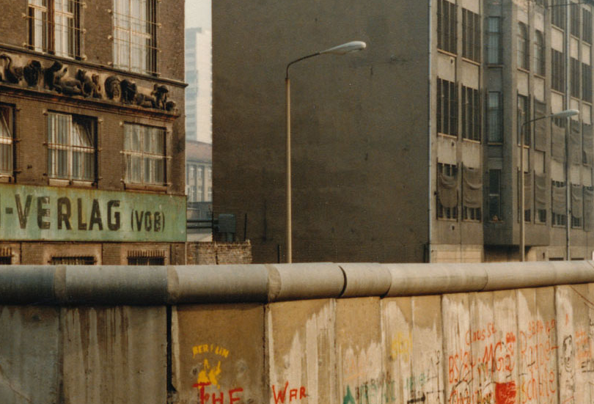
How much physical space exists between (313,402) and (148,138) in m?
22.4

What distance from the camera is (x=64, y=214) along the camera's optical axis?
29.6 meters

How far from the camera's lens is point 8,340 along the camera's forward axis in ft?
37.5

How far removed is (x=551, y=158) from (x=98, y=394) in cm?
5484

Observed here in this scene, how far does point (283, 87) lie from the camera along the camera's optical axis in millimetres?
48910

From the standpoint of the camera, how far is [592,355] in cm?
2335

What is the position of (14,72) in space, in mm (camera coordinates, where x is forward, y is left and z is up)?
(28270, 8948, 4088)

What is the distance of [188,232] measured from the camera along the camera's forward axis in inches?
2692

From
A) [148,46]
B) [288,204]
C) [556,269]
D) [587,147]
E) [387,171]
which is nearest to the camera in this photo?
[556,269]

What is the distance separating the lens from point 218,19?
5132 cm

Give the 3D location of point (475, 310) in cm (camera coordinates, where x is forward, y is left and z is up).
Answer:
(1758, -345, -210)

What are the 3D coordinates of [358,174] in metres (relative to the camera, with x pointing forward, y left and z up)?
(47.22, -3.23, 1.45)

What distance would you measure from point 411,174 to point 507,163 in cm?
1097

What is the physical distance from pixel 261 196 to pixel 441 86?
37.0 ft

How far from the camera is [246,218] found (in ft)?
162

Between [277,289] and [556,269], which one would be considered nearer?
[277,289]

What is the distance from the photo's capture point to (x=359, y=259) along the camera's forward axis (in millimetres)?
47602

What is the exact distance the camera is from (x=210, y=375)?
11895mm

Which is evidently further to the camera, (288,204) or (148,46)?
(148,46)

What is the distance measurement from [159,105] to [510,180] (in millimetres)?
27327

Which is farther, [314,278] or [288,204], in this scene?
[288,204]

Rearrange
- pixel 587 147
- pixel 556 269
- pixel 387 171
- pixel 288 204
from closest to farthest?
pixel 556 269 → pixel 288 204 → pixel 387 171 → pixel 587 147

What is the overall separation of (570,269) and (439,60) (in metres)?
27.9
